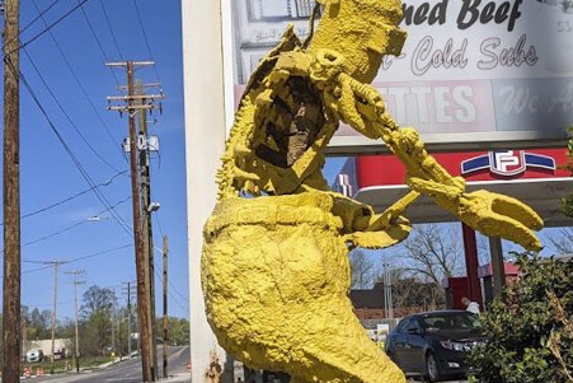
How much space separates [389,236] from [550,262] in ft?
5.16

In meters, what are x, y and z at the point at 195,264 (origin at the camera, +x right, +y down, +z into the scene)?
(-0.86, 0.69, 6.55)

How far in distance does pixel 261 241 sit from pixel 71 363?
5346 centimetres

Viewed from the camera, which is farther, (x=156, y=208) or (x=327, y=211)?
(x=156, y=208)

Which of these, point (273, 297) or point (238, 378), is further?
point (238, 378)

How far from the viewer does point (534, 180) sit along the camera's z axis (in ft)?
35.7

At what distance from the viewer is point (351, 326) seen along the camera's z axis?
267cm

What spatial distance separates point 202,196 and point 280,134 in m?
3.12

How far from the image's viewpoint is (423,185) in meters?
2.97

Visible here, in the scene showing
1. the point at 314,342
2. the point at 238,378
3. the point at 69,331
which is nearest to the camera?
the point at 314,342

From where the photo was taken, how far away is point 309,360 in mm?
2624

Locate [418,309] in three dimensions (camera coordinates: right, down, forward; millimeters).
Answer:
(7913, 7076, 39965)

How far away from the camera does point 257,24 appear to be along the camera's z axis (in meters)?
6.61

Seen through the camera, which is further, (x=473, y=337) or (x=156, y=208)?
(x=156, y=208)

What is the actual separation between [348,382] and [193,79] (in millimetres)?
4554

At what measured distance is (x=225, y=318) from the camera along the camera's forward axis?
2.75 m

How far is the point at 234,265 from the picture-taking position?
2.73 meters

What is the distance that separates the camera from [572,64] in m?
6.56

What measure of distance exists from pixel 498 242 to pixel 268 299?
10.3 m

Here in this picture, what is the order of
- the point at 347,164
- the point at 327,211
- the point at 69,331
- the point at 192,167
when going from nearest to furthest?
the point at 327,211, the point at 192,167, the point at 347,164, the point at 69,331

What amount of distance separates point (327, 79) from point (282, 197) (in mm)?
583

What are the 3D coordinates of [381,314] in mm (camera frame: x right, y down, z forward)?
(6008, 7778, 42272)

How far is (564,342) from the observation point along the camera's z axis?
390 cm
